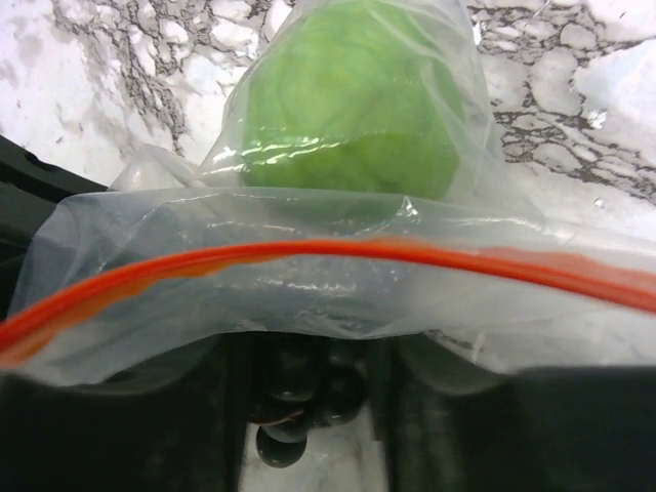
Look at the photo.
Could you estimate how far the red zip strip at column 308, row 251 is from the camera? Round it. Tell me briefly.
The red zip strip at column 308, row 251 sits about 10 cm away.
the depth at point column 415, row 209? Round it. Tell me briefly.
Maybe 11 cm.
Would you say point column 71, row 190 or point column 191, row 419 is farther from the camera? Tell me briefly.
I think point column 71, row 190.
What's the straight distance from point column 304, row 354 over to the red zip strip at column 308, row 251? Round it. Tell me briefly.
Close to 3 cm.
